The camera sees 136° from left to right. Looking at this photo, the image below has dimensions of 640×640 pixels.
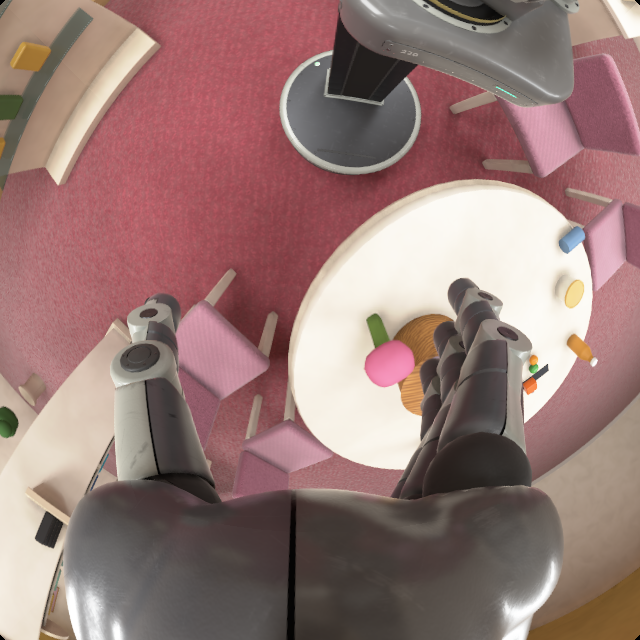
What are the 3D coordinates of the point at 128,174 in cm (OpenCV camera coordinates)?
(-112.2, -85.2, 114.4)

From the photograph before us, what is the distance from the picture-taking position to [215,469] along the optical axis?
8.683ft

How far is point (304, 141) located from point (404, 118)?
43.5 cm

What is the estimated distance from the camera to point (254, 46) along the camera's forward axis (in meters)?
0.841

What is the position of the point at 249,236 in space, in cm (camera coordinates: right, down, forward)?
(-38.2, -45.3, 138.7)

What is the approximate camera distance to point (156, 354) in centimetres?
9.2

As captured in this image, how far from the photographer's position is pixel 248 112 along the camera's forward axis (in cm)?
104.5

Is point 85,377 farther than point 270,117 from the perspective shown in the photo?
Yes

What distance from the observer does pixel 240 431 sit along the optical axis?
7.320 feet

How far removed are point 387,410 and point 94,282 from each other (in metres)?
2.059

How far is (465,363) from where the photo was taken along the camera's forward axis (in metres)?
0.082

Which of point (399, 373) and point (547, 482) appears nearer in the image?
point (399, 373)

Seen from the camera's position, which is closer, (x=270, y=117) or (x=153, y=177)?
(x=270, y=117)

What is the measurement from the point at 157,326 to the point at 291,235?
4.452ft

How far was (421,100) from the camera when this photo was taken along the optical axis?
3.292 ft

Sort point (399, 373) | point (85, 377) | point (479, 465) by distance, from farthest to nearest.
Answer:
1. point (85, 377)
2. point (399, 373)
3. point (479, 465)

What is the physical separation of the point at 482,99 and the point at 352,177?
0.766 m

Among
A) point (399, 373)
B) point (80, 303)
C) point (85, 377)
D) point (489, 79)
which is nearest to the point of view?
point (489, 79)

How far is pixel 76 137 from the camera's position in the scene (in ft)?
2.924

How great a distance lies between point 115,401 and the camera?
0.076 metres

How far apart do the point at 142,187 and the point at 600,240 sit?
2.589m

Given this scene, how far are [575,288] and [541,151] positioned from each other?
581 millimetres

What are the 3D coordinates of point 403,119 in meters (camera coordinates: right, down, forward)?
(0.347, -0.834, 0.872)
